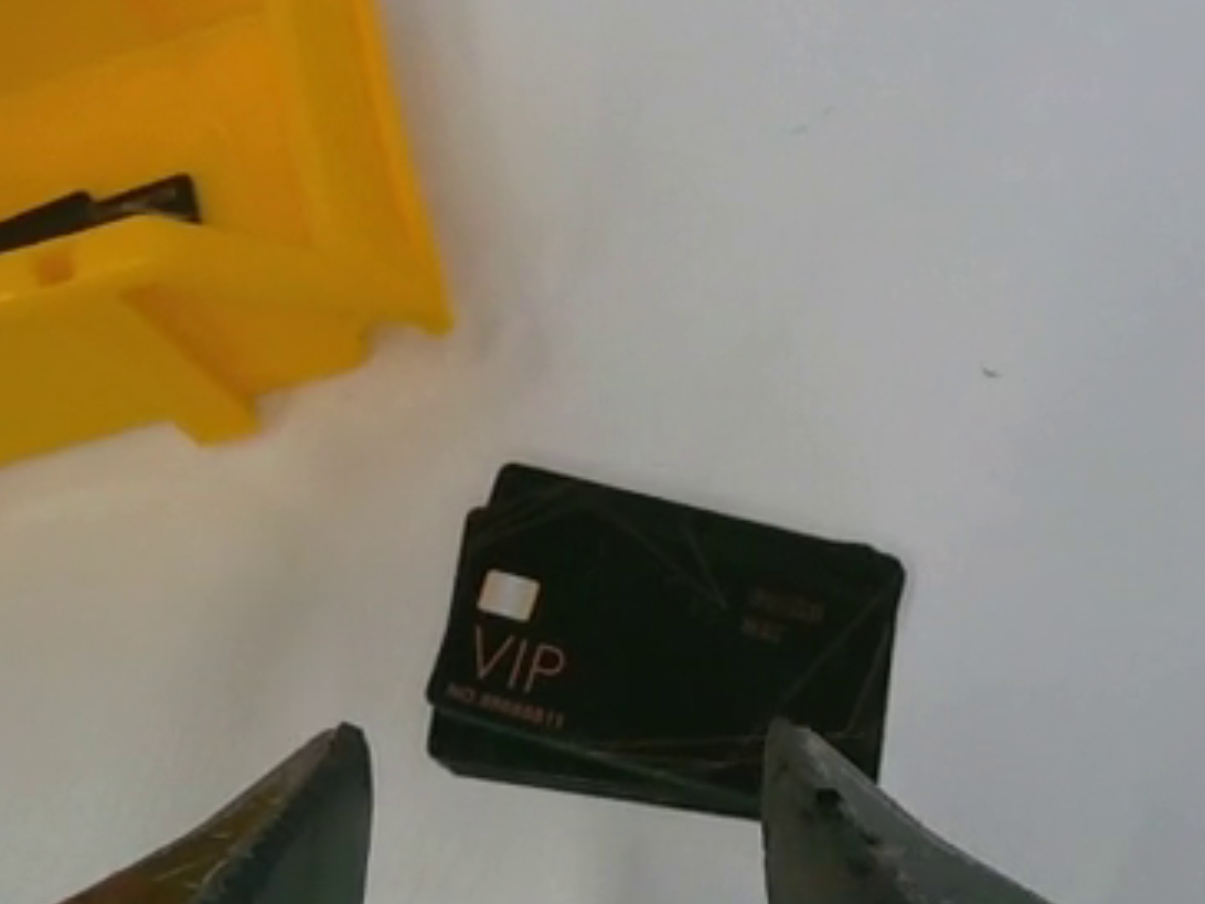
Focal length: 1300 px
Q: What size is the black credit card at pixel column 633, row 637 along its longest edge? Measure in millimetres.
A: 90 mm
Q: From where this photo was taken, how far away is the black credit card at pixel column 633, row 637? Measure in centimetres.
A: 26 cm
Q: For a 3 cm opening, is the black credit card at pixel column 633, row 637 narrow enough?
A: no
